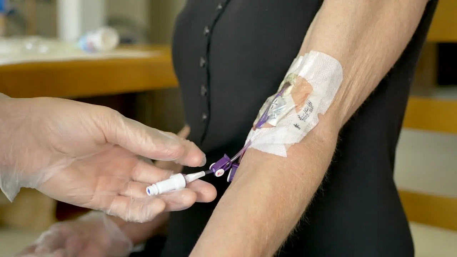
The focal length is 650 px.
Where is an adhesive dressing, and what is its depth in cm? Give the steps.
Position in the image: (300, 114)
Endpoints: (260, 150), (332, 58)
Size in the image = √((332 − 260)² + (150 − 58)²) = 117 px
True size ≈ 10.5 cm
Depth = focal length × true size / size in the image = 650 × 10.5 / 117 = 58.3 cm
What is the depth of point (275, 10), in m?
0.655
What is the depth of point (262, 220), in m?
0.531
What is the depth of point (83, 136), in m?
0.593
